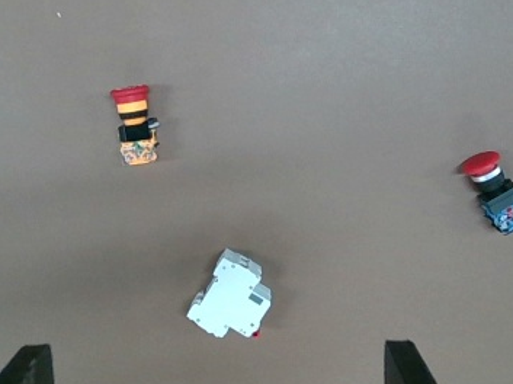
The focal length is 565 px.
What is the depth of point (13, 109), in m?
0.583
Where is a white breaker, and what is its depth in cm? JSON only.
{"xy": [228, 295], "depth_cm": 56.3}
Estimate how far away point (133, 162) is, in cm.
55.9
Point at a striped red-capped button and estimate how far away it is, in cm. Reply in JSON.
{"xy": [136, 121], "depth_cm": 55.4}
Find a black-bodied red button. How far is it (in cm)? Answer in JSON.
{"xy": [494, 191], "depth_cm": 55.0}
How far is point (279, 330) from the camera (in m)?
0.602
